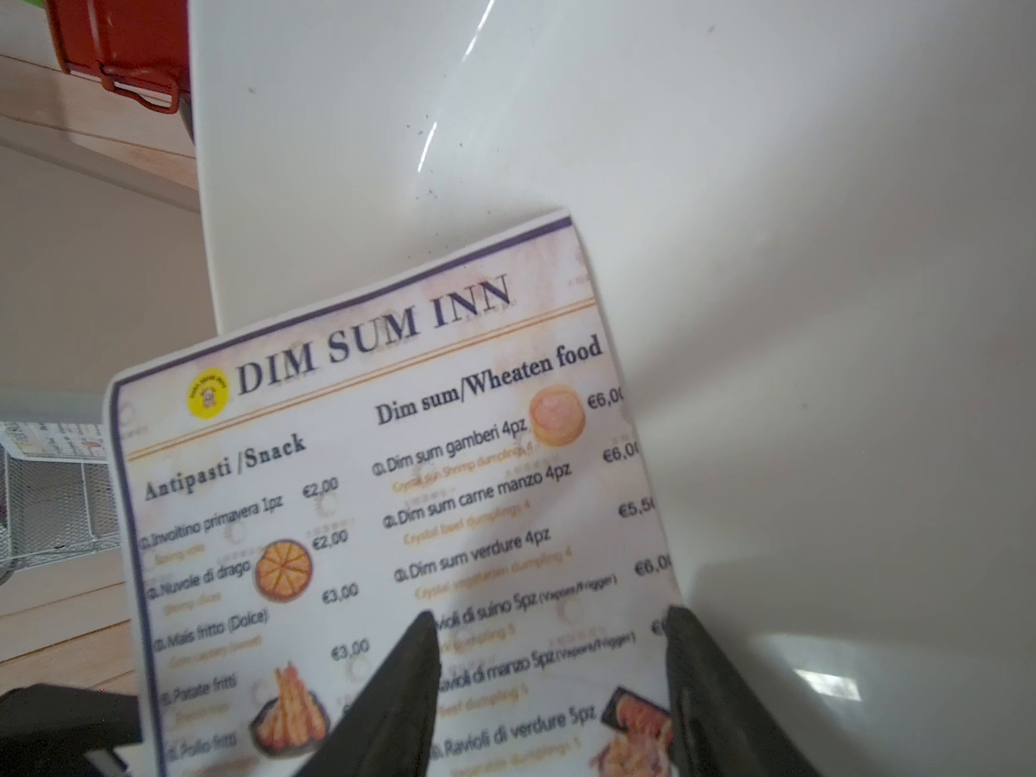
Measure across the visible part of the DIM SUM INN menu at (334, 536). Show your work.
Physical size ≈ 14.2 cm
Endpoints: (126, 565), (651, 494)
Apparent size = √((651 - 126)² + (565 - 494)²) = 530 px
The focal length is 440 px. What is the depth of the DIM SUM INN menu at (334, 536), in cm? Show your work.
Depth = focal length · physical size / apparent size = 440 · 14.2 / 530 = 11.8 cm
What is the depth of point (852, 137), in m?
0.069
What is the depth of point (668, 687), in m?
0.095
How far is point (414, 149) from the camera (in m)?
0.144
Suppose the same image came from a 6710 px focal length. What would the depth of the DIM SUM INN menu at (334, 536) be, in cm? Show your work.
Depth = focal length · physical size / apparent size = 6710 · 14.2 / 530 = 179.8 cm
